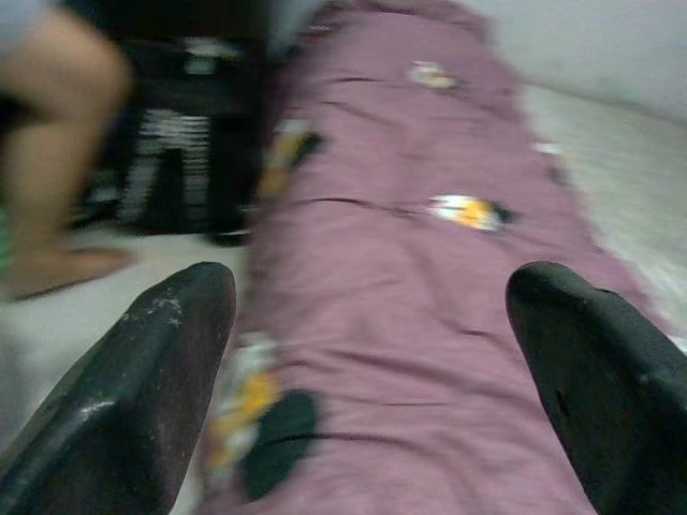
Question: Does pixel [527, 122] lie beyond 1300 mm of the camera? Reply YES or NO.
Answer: NO.

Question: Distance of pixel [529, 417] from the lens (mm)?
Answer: 412 mm.

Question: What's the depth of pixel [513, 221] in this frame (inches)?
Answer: 26.0 in.

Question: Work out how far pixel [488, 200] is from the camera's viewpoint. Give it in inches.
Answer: 27.1 in.

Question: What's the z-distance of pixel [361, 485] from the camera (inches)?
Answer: 13.4 in.

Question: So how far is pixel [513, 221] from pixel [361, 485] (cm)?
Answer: 46.4 cm.

